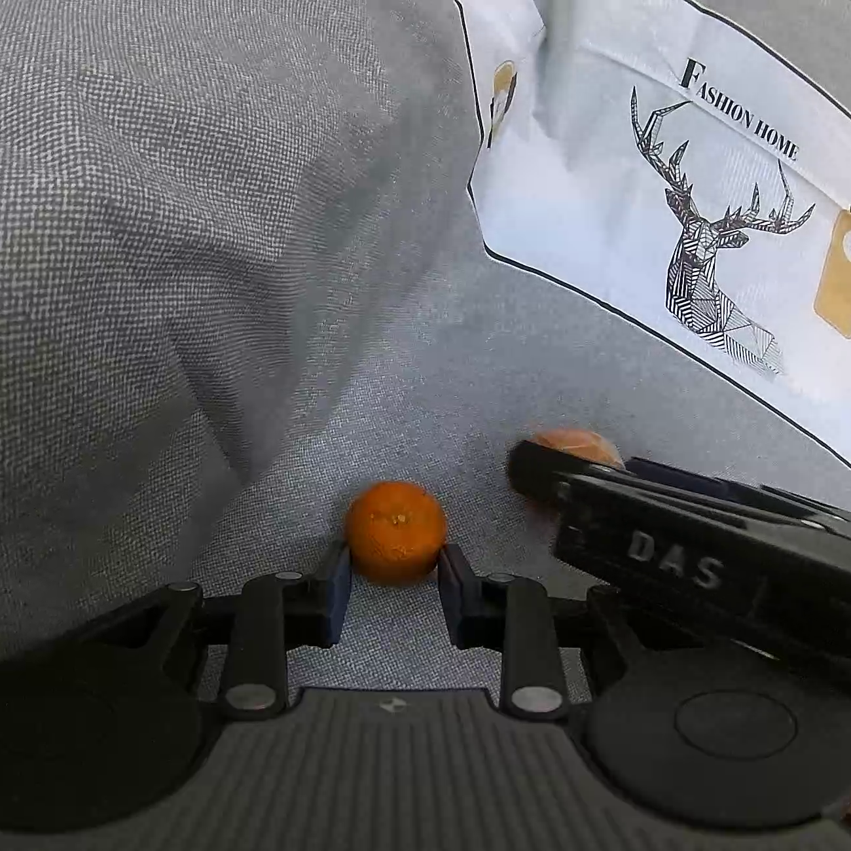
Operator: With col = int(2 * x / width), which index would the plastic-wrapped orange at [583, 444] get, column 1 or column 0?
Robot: column 1
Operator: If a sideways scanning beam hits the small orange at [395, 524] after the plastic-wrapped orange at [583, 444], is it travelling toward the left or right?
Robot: left
